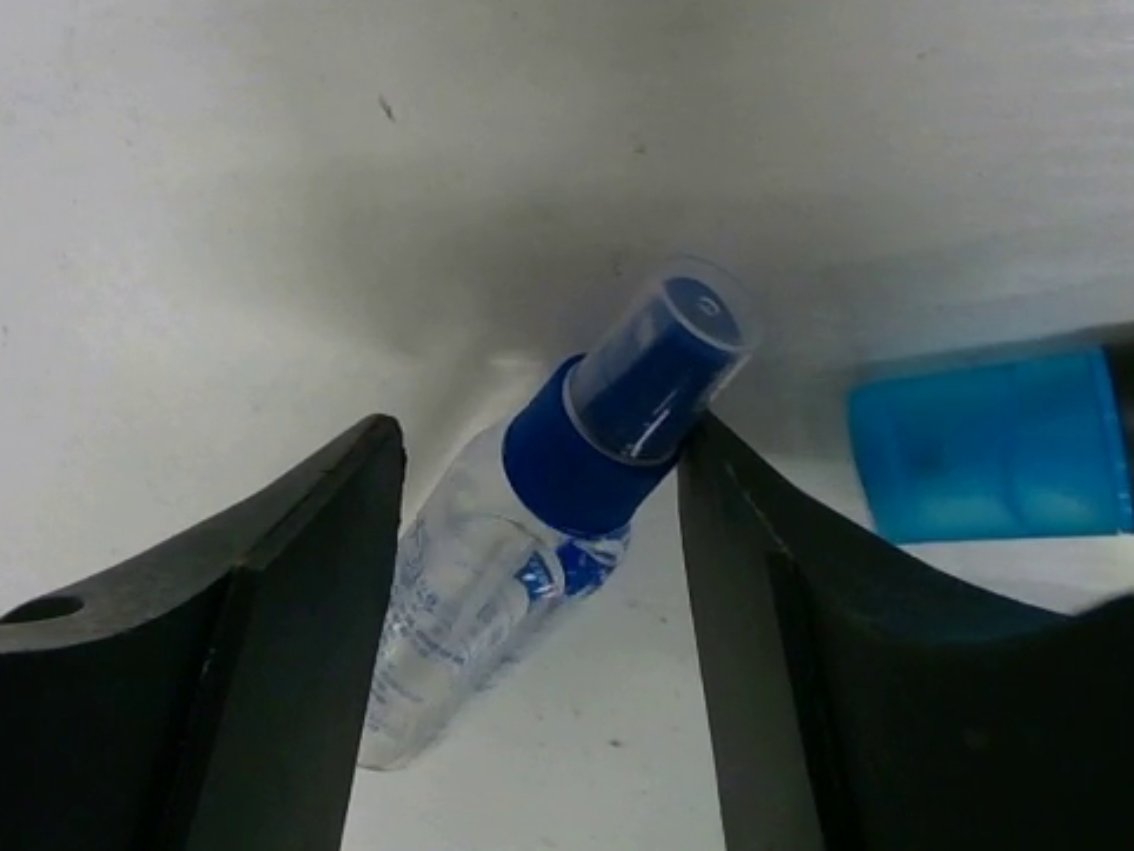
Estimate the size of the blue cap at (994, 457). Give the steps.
Actual span ≈ 3.1 cm
Endpoints: (861, 477), (1122, 438)
Span in the image = sqrt((1122 - 861)^2 + (477 - 438)^2) = 264 px
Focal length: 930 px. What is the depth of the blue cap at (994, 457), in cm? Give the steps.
Distance from the camera = focal length * actual span / span in the image = 930 * 3.1 / 264 = 10.9 cm
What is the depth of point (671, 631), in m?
0.177
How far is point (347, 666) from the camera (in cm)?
10.9
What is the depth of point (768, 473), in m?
0.112
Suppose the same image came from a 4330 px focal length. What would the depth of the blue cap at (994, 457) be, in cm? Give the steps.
Distance from the camera = focal length * actual span / span in the image = 4330 * 3.1 / 264 = 50.8 cm
